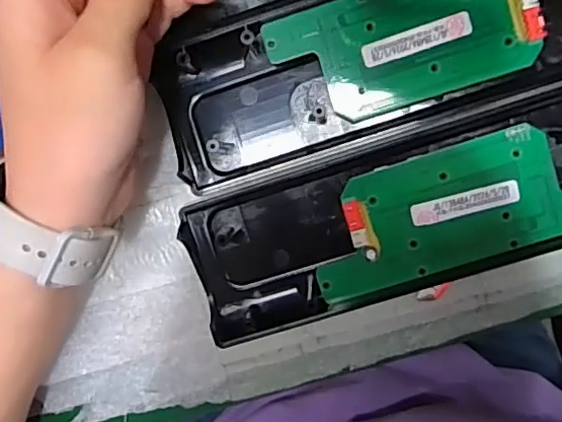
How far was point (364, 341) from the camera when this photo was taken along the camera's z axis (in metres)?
0.291

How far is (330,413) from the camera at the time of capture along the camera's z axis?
0.384 m

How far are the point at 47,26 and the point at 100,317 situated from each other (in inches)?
6.03

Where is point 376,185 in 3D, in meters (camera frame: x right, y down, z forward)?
(0.044, -0.012, 0.265)

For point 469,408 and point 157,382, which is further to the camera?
point 469,408

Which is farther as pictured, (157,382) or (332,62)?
(157,382)

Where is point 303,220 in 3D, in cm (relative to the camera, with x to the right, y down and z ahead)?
(1.1, 0.5, 27.8)

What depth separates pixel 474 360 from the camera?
0.398 meters

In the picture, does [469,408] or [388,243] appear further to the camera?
[469,408]

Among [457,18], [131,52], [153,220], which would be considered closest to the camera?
[131,52]

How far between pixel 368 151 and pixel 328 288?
67mm

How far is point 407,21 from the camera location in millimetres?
258

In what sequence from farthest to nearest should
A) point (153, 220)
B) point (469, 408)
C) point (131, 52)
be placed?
1. point (469, 408)
2. point (153, 220)
3. point (131, 52)

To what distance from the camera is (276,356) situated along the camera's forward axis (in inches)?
11.65

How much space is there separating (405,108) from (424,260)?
7.1cm

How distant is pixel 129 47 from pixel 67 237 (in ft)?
0.231

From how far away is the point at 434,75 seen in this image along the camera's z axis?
25.9 cm

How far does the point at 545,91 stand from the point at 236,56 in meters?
0.145

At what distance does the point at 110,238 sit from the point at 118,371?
0.363ft

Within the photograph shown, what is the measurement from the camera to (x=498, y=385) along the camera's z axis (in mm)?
388

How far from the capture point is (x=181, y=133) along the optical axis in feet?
0.911

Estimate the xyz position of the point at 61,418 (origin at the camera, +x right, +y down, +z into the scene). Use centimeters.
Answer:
(-11.7, 11.1, 31.0)

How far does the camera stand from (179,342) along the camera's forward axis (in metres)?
0.293
